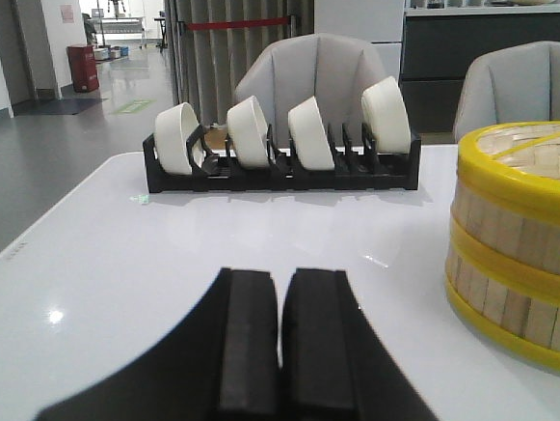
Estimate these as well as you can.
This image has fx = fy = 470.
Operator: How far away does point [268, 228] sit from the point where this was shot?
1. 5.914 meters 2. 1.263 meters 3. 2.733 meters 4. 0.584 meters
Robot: 4
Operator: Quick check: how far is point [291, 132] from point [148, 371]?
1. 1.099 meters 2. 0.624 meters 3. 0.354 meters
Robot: 2
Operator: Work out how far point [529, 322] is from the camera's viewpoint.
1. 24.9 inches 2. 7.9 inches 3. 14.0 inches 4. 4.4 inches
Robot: 3
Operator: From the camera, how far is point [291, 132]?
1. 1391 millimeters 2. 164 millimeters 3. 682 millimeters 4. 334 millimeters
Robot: 3
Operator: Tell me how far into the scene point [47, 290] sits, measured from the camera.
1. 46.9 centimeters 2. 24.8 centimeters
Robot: 1
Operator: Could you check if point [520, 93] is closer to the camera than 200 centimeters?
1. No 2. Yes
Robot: 2
